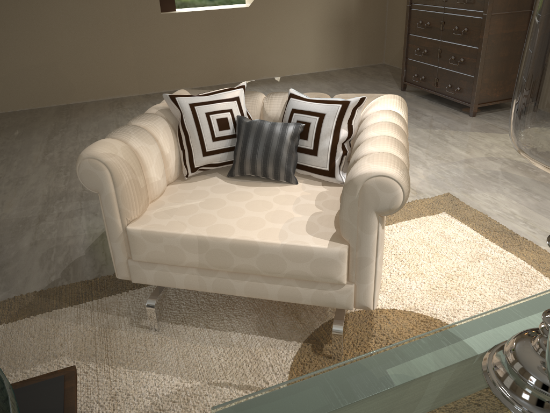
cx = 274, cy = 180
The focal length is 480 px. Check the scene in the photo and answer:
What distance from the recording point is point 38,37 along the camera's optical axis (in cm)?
345

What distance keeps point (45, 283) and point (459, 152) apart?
204 cm

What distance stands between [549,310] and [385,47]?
4090mm

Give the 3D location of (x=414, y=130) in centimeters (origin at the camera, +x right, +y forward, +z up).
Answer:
(84, 285, 30)

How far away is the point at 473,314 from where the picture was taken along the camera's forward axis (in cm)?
138

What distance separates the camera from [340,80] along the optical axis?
4.04 meters

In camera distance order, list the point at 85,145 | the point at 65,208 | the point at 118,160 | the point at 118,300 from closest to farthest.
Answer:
the point at 118,160 → the point at 118,300 → the point at 65,208 → the point at 85,145

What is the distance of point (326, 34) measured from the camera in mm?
4262

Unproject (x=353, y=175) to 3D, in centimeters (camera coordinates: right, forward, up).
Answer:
(18, 107, 1)

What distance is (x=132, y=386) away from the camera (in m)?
1.19

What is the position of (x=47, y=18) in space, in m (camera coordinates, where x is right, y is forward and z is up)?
(-1.64, 3.42, 1.17)

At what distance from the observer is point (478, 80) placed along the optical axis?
2.92 meters

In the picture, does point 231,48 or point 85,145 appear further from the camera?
point 231,48

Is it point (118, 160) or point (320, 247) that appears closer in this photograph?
point (320, 247)

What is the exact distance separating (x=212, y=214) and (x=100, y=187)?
298 millimetres

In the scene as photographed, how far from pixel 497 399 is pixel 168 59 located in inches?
266

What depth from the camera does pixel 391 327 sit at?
1346mm

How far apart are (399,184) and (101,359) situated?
90 centimetres

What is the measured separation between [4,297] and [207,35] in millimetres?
2824

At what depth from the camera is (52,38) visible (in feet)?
11.4

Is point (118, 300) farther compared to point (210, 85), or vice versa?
point (210, 85)

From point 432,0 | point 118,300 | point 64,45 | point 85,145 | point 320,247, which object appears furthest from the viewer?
point 64,45

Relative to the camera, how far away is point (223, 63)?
402 centimetres
